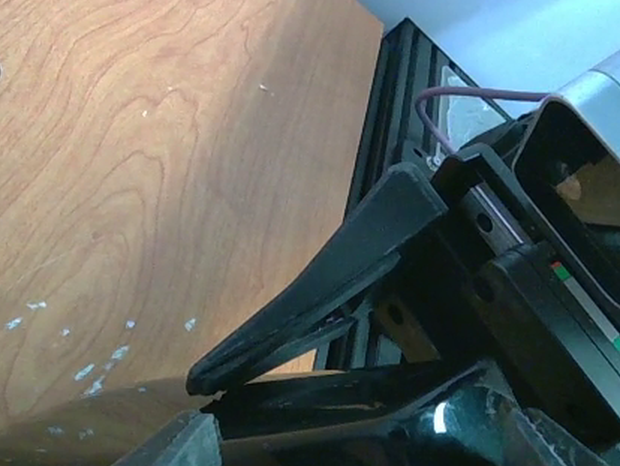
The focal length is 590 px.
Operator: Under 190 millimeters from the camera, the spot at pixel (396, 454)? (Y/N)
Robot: Y.
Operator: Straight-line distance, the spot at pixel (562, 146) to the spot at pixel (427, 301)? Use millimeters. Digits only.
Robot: 83
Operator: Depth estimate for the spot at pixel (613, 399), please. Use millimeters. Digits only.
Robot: 137
